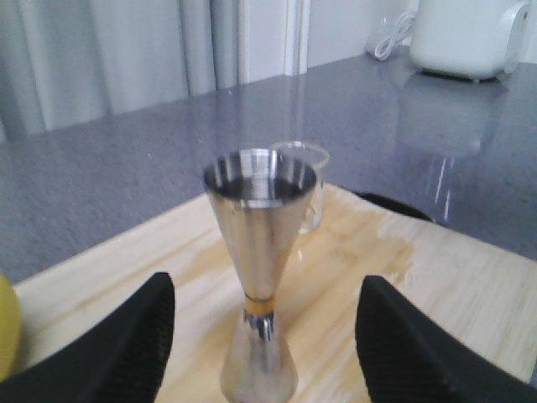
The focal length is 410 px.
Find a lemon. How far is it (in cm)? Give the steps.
Pixel: (10, 308)
Edge pixels: (10, 283), (10, 369)
Apparent size = 369 − 283 = 86 px
Actual size ≈ 4.3 cm
Distance from the camera = focal length × actual size / apparent size = 410 × 4.3 / 86 = 20.5 cm
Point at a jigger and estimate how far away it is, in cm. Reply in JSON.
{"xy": [260, 189], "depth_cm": 18.6}
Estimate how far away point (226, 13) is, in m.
0.747
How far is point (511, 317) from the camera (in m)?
0.265
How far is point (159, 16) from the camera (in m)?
0.649
